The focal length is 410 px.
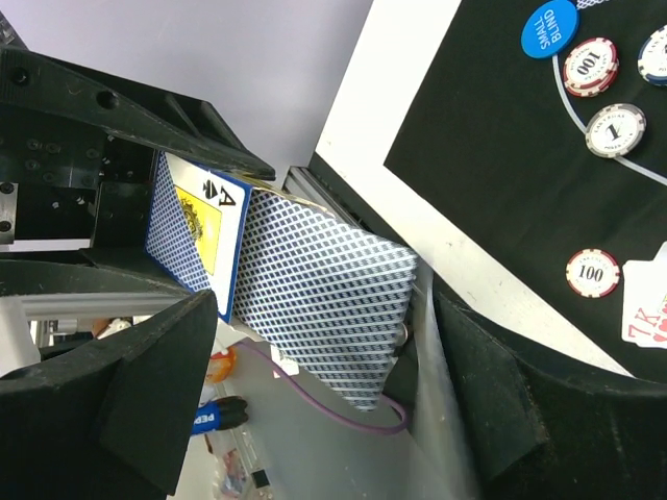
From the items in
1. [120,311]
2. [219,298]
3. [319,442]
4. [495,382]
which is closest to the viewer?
[495,382]

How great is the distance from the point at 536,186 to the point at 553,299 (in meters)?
0.10

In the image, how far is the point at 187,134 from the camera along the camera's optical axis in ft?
0.65

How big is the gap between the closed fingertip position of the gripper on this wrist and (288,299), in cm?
2.2

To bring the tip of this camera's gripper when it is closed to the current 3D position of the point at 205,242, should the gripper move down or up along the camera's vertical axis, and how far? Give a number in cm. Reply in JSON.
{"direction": "up", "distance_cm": 2.2}

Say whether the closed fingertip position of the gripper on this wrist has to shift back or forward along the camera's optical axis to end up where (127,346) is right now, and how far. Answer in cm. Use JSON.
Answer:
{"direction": "back", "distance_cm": 5.9}

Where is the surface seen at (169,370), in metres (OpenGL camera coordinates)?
(-0.041, -0.031, -0.104)

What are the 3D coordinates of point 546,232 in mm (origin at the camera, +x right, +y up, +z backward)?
(195, 14, -369)

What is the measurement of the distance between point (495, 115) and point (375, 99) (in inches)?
7.78

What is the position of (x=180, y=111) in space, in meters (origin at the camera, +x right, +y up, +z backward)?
(-0.080, 0.073, -0.218)

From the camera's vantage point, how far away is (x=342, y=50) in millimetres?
651

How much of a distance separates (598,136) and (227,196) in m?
0.30

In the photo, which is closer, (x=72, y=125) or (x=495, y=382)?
(x=495, y=382)

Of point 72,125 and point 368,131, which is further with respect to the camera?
point 368,131

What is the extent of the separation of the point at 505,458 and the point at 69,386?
0.08 metres

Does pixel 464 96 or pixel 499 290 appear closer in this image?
pixel 499 290

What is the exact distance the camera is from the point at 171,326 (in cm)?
10.5

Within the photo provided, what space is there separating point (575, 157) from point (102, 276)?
0.37m

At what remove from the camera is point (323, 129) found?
0.73 metres

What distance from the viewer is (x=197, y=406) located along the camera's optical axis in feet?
0.42

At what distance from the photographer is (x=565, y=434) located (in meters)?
0.07

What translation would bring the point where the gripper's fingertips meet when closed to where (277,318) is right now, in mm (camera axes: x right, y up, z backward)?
(-19, -10, -21)

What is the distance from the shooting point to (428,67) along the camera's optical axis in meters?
0.49

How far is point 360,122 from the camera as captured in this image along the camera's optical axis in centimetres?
59.3

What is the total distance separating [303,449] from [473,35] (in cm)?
64.0

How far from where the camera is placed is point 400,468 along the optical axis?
498 millimetres

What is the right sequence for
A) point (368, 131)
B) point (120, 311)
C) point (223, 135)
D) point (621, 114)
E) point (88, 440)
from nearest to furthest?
1. point (88, 440)
2. point (223, 135)
3. point (621, 114)
4. point (368, 131)
5. point (120, 311)
